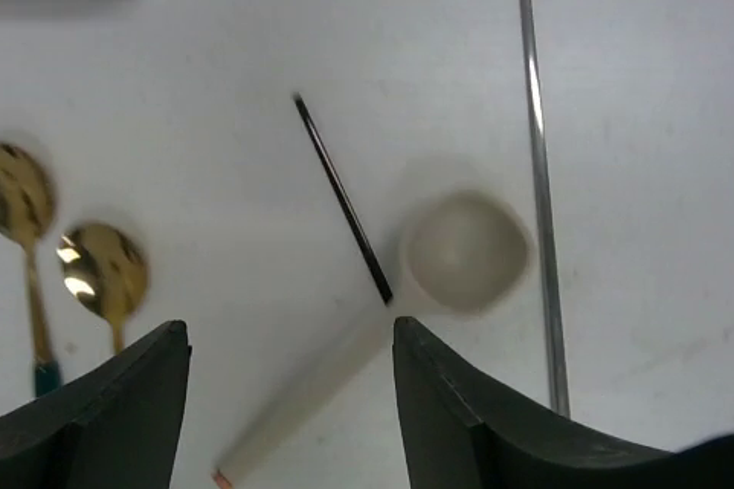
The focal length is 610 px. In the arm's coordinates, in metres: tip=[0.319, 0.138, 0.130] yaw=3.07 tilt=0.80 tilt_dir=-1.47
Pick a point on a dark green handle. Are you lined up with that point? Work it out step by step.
Dark green handle: at (45, 372)
Going straight down, the gripper lands at: (344, 278)
Gap right in the image ≈ -0.140 m
Gap up in the image ≈ -0.044 m
Image right, in the arm's axes = (cos(yaw), sin(yaw)) = (cos(3.07), sin(3.07)) = (-0.997, 0.072)
Image up, in the arm's axes = (-sin(yaw), cos(yaw)) = (-0.072, -0.997)
Move = gap right * image right + gap up * image up = -0.140 * (-0.997, 0.072) + (-0.044) * (-0.072, -0.997) = (0.143, 0.034) m
Goal = tip + move = (0.319, 0.138) + (0.143, 0.034) = (0.462, 0.172) m
Distance to move = sqrt(0.143^2 + 0.034^2) = 0.147 m
Lined up (within 0.02 m)? 0.147 >= 0.02, so no
